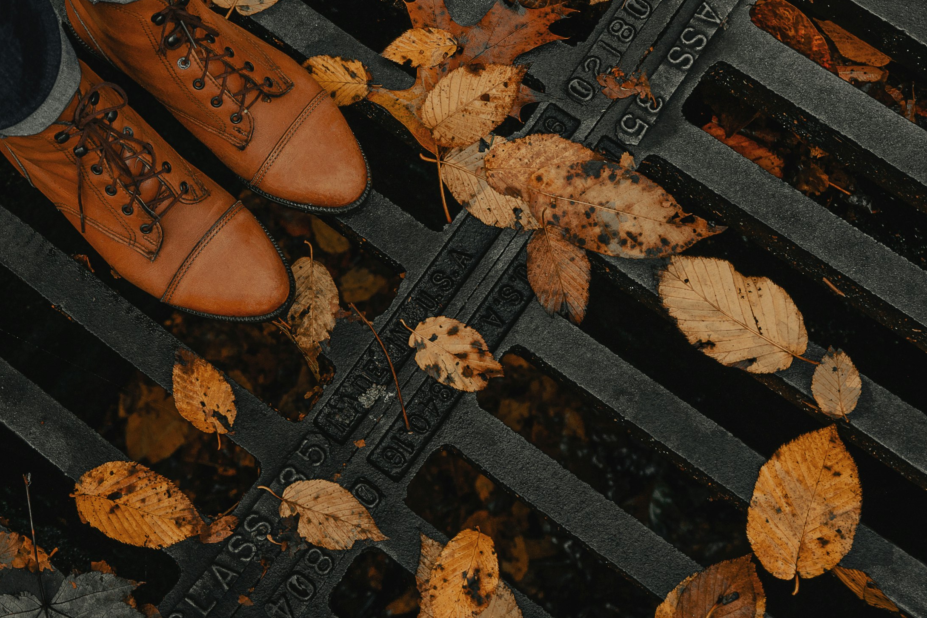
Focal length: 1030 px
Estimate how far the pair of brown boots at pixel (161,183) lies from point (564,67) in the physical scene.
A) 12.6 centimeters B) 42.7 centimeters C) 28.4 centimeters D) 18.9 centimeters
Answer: C)
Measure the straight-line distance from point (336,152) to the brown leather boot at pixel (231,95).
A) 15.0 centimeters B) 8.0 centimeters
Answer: B)
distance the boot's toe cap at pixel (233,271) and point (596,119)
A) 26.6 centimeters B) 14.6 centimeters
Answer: A)
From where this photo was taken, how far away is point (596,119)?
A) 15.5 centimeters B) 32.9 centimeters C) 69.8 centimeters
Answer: C)
